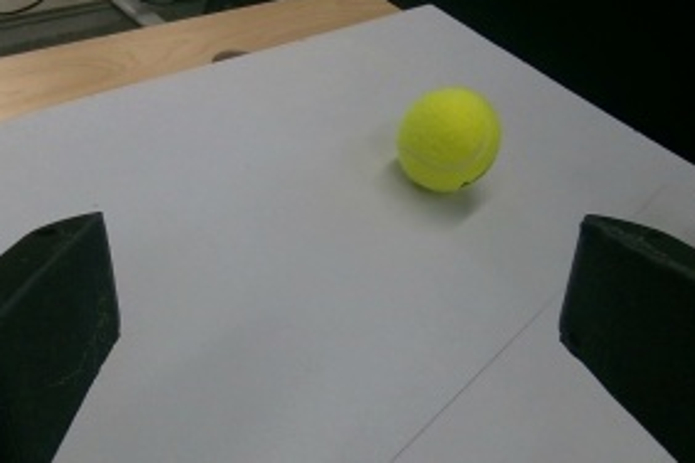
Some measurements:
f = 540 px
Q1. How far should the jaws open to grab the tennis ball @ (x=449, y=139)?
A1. 6.2 cm

